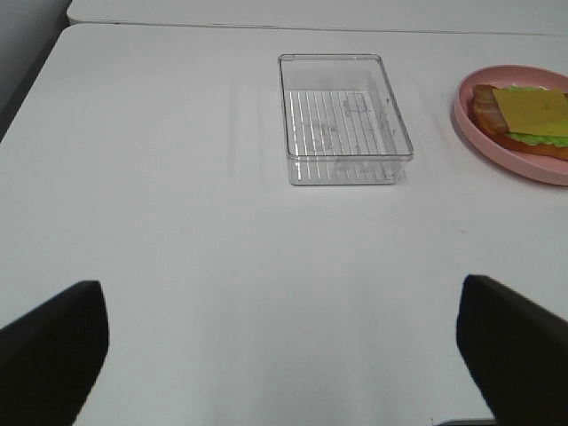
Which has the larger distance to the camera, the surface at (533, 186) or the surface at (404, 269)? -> I think the surface at (533, 186).
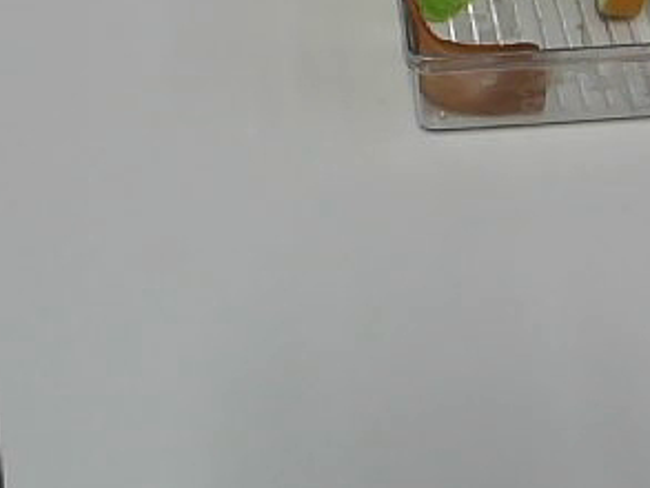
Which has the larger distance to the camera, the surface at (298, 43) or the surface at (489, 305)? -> I think the surface at (298, 43).
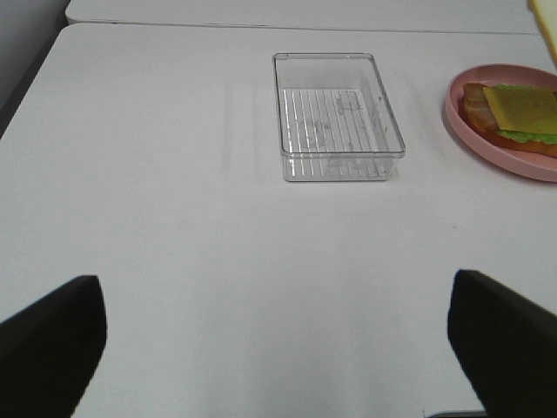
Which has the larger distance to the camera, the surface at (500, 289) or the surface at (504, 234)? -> I think the surface at (504, 234).
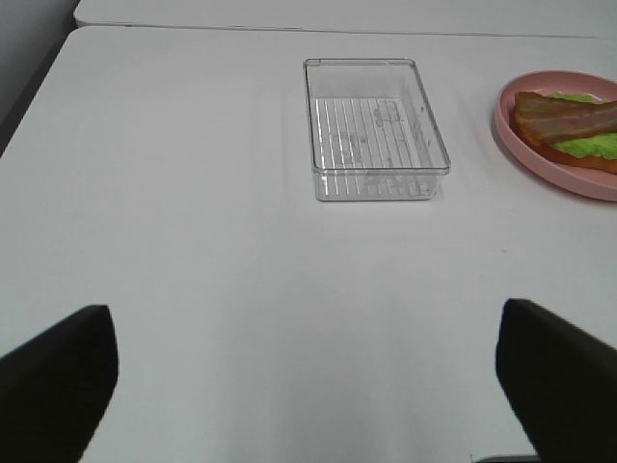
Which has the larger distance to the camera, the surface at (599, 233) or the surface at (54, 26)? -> I think the surface at (54, 26).
